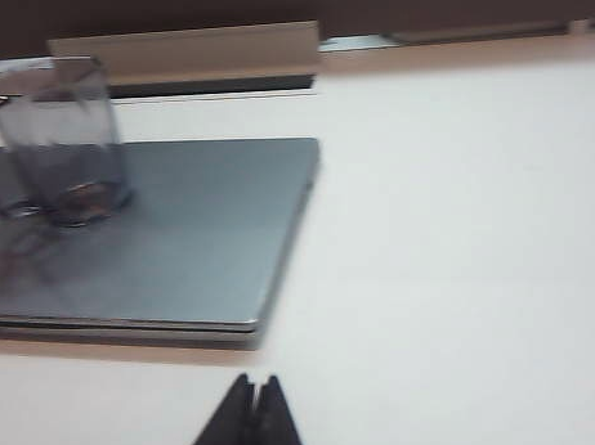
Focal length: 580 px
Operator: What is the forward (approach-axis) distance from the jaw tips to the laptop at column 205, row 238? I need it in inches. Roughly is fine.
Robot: Close to 10 inches.
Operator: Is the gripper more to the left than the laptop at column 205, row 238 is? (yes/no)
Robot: no
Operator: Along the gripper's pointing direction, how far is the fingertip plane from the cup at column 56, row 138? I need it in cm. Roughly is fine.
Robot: Close to 28 centimeters.
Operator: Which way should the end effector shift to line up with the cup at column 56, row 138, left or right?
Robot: Left, that's it.
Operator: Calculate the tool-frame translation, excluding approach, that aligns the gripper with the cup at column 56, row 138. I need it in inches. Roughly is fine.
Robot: To center the cup at column 56, row 138 on the tool axis, the gripper moves 7 inches to the left and 4 inches down.
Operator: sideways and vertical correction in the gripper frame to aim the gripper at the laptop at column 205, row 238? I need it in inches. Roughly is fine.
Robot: You'd move 3 inches to the left and 6 inches down.
